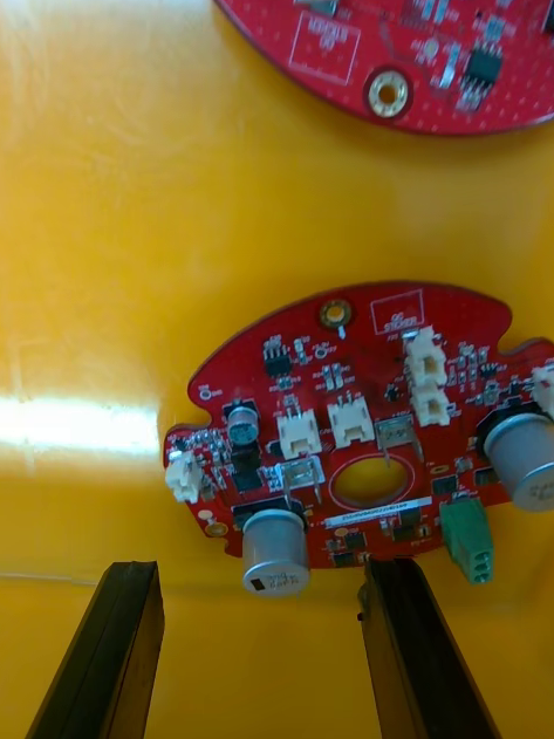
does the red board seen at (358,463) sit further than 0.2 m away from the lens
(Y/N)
N
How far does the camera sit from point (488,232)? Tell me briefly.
It's about 0.096 m away.
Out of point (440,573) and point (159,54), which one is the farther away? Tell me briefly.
It would be point (440,573).
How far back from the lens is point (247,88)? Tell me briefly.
Its depth is about 0.082 m.
